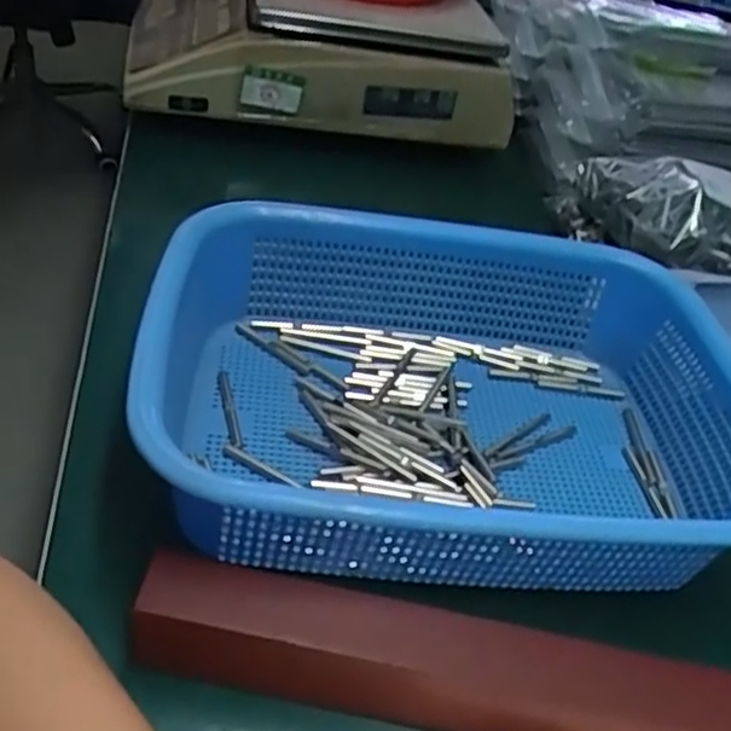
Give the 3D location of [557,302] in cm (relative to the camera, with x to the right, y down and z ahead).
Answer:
(11.5, -3.8, 45.2)

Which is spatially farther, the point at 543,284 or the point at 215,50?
the point at 215,50

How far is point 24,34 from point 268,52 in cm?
111.4

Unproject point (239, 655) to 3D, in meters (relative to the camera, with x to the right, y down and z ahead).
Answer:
(-0.045, 0.102, 0.272)

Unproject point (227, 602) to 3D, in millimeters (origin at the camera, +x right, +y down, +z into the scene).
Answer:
(-48, 82, 267)

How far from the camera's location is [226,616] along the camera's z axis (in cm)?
26.3

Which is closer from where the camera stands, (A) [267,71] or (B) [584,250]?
(B) [584,250]

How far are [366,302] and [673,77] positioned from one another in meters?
0.362

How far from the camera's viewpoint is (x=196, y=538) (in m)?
0.303

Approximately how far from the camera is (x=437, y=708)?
281 mm

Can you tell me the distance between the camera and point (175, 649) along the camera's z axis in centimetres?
27.4

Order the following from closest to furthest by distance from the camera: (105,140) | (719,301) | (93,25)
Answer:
(719,301), (93,25), (105,140)

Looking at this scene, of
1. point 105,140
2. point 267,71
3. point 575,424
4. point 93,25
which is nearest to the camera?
point 575,424

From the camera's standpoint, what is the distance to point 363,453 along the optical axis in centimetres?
37.2

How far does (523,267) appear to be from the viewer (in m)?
0.440

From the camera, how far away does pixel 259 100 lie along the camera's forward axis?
584mm

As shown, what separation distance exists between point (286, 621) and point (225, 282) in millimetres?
209

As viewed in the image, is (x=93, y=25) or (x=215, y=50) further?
(x=93, y=25)

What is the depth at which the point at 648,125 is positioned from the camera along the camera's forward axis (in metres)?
0.578

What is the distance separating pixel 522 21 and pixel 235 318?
0.430 m

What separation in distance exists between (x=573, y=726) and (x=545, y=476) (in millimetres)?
133

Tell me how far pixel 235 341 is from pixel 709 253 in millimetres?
325

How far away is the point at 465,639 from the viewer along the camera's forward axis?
0.275 m
